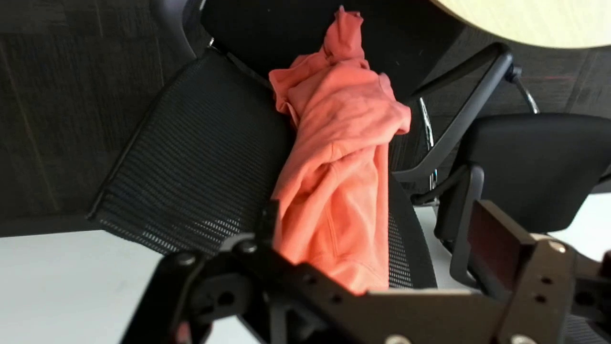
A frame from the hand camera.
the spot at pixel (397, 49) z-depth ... 767 mm
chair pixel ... (205, 148)
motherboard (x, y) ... no motherboard in this image
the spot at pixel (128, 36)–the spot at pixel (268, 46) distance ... 598 mm
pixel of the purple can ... not visible
